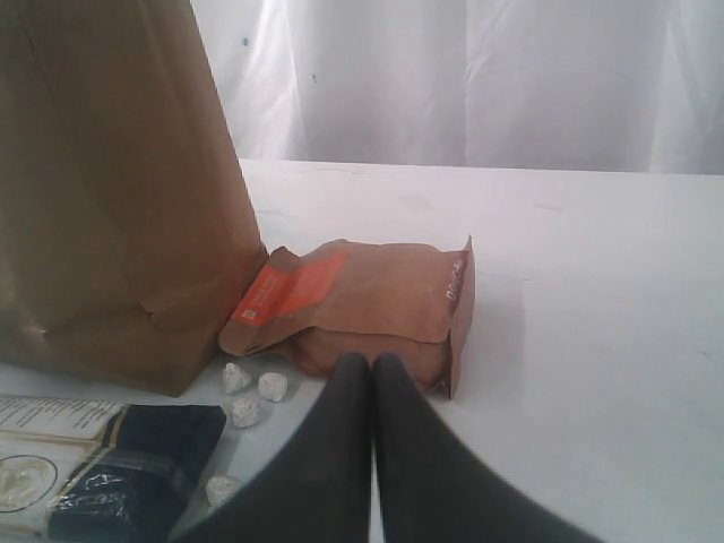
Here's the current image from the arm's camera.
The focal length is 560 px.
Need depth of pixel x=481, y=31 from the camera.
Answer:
The camera is 726 millimetres from pixel x=481, y=31.
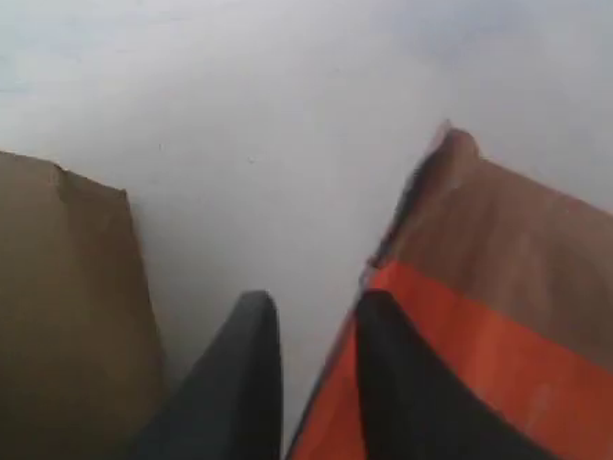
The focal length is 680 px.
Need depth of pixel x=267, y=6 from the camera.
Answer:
The camera is 253 millimetres from pixel x=267, y=6.
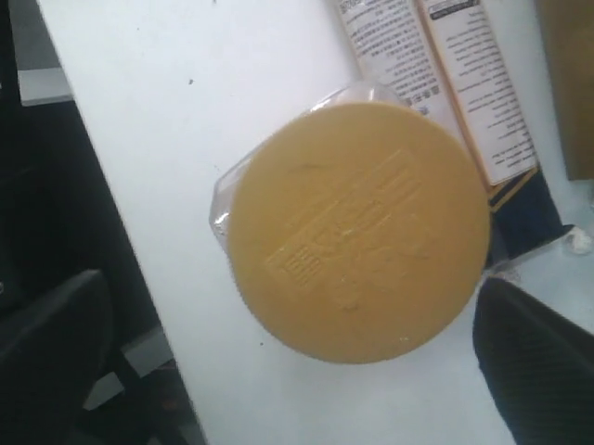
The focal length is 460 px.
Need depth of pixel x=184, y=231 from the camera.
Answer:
The camera is 323 millimetres from pixel x=184, y=231.
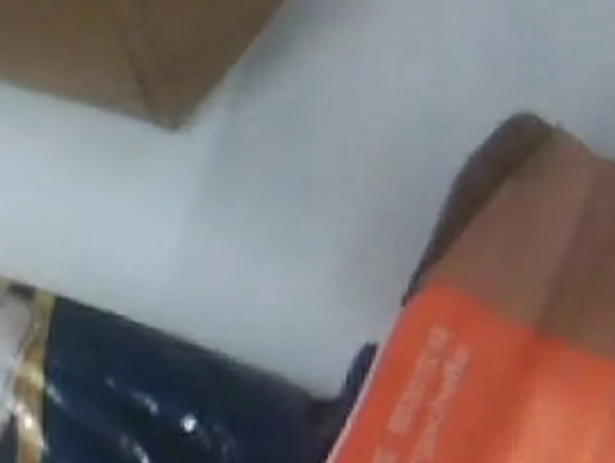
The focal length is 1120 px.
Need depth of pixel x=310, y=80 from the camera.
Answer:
The camera is 196 millimetres from pixel x=310, y=80.
